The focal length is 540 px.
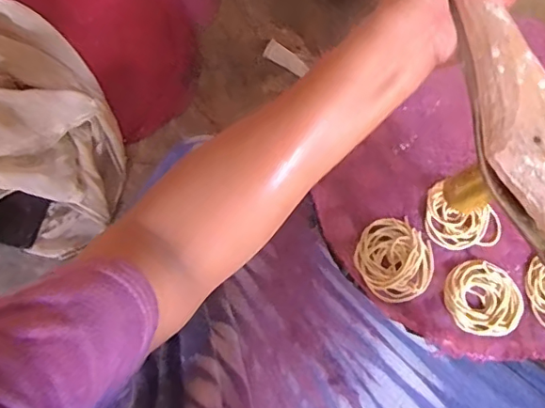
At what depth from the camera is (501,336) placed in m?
0.45

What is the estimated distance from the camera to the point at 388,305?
458 millimetres

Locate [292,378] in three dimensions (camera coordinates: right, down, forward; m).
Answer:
(0.019, 0.166, 0.510)

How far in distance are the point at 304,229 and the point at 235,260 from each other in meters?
0.19

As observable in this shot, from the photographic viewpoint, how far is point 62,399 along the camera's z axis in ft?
0.85

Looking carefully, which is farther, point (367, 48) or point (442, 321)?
point (442, 321)

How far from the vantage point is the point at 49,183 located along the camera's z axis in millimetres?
743

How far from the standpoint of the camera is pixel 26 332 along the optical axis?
268 mm

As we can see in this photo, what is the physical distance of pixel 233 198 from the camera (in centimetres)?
36.8

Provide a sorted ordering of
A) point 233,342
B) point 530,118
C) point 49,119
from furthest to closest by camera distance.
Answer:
point 49,119 → point 233,342 → point 530,118

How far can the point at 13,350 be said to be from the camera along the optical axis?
0.26 metres

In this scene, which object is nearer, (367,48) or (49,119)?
(367,48)

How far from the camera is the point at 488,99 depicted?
13.15 inches

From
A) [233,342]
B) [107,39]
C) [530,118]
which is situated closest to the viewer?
[530,118]

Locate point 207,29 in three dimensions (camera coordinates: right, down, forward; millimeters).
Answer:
(-105, -283, 881)

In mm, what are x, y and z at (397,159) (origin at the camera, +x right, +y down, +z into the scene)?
(120, -43, 512)

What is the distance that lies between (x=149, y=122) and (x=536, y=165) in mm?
616

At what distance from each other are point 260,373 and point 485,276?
0.732 feet

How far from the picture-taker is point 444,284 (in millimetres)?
468

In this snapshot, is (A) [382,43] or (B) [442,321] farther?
(B) [442,321]

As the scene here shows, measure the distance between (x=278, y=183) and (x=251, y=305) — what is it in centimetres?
19.6

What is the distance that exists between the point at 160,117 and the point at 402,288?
500mm

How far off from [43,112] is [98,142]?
0.263 feet
